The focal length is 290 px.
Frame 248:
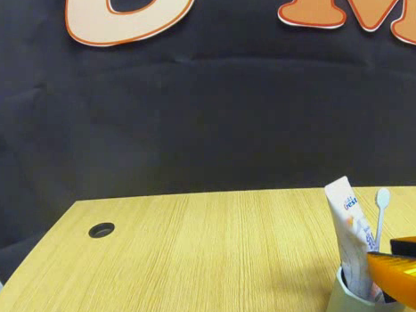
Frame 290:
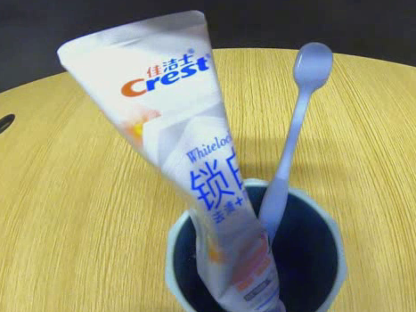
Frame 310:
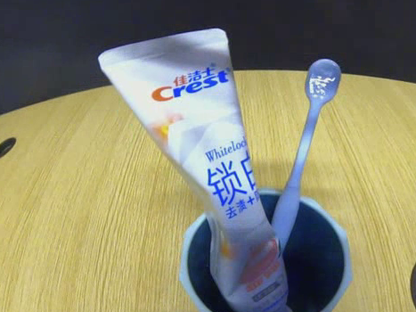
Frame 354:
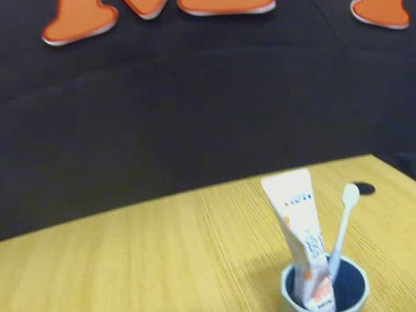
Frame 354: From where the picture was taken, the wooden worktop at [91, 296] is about 318 millimetres away.
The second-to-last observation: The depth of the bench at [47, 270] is 225 millimetres.
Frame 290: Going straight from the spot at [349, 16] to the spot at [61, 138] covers 431 millimetres.
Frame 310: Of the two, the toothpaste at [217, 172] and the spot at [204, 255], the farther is the spot at [204, 255].
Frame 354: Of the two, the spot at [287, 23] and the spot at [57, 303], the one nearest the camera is the spot at [57, 303].
